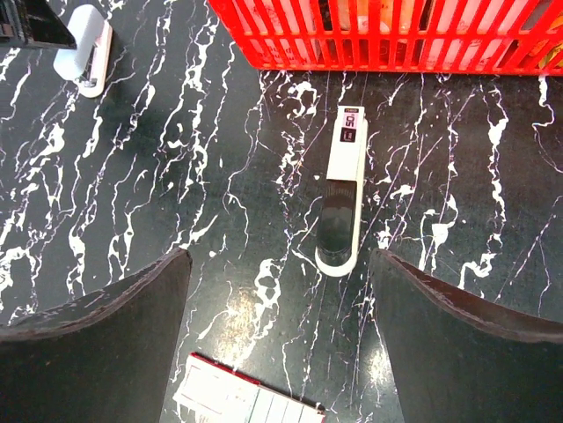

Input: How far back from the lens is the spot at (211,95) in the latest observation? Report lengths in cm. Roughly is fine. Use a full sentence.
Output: The range from the camera to the spot at (211,95) in the latest observation is 39 cm.
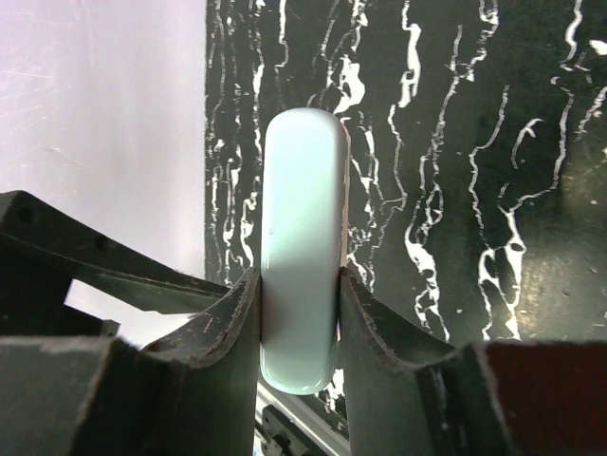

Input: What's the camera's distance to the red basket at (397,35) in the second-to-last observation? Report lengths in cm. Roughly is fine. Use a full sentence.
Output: The distance from the camera to the red basket at (397,35) in the second-to-last observation is 28 cm.
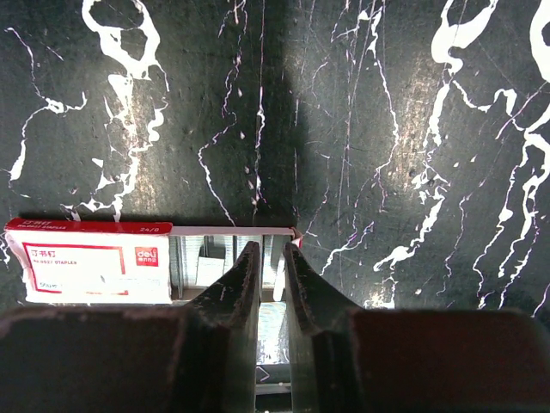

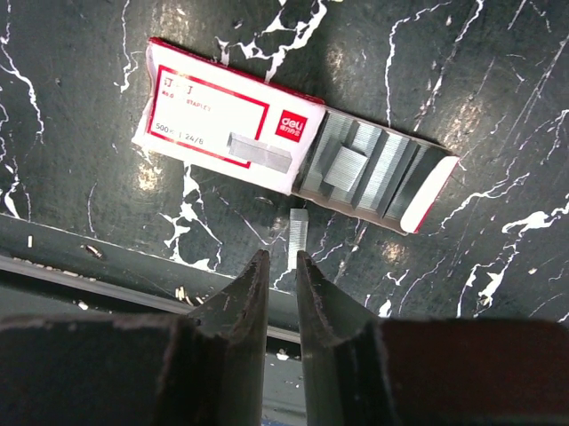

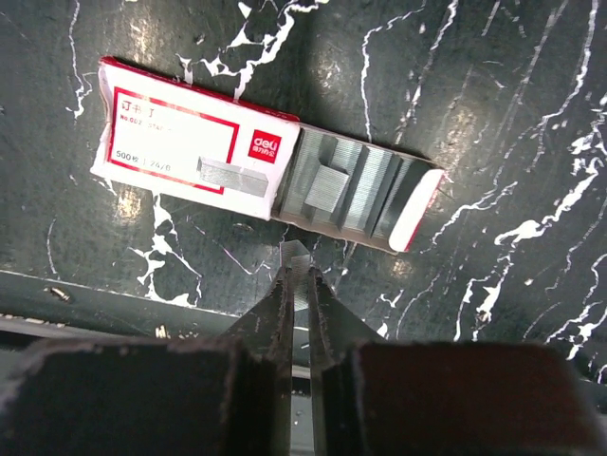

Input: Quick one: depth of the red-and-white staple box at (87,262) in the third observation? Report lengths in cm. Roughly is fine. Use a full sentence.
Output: The scene depth at the red-and-white staple box at (87,262) in the third observation is 15 cm.
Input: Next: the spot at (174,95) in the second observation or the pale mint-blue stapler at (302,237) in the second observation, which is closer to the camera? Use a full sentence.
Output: In the comparison between the spot at (174,95) in the second observation and the pale mint-blue stapler at (302,237) in the second observation, the closer to the camera is the pale mint-blue stapler at (302,237) in the second observation.
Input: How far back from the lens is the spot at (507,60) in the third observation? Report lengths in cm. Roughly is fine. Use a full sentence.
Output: The range from the camera to the spot at (507,60) in the third observation is 14 cm.
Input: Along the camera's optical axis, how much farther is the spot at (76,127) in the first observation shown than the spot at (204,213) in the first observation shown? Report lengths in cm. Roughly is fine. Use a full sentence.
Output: How much farther the spot at (76,127) in the first observation shown is than the spot at (204,213) in the first observation shown from the camera: 6 cm.
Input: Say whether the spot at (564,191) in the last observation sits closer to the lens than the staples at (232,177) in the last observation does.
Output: no
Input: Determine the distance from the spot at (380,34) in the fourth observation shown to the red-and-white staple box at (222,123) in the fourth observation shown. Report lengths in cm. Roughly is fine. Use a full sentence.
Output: A straight line from the spot at (380,34) in the fourth observation shown to the red-and-white staple box at (222,123) in the fourth observation shown would be 7 cm long.
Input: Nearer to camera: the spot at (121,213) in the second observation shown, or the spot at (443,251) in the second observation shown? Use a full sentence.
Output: Measured from the camera, the closer of the spot at (121,213) in the second observation shown and the spot at (443,251) in the second observation shown is the spot at (443,251) in the second observation shown.
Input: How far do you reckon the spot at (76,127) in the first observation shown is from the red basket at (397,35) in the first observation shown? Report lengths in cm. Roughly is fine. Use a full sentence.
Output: The spot at (76,127) in the first observation shown and the red basket at (397,35) in the first observation shown sit about 37 cm from each other.
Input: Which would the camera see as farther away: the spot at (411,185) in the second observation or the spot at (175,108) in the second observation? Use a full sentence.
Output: Between the spot at (411,185) in the second observation and the spot at (175,108) in the second observation, the one lying at greater depth is the spot at (175,108) in the second observation.
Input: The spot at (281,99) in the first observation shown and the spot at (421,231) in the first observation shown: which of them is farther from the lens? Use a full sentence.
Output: Of the two, the spot at (281,99) in the first observation shown and the spot at (421,231) in the first observation shown, the farther is the spot at (281,99) in the first observation shown.
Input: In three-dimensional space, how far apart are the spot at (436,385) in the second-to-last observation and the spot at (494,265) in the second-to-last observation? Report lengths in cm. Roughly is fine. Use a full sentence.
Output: The spot at (436,385) in the second-to-last observation and the spot at (494,265) in the second-to-last observation sit about 17 cm from each other.
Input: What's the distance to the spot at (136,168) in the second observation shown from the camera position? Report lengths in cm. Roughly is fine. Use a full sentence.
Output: From where the picture was taken, the spot at (136,168) in the second observation shown is about 47 cm away.
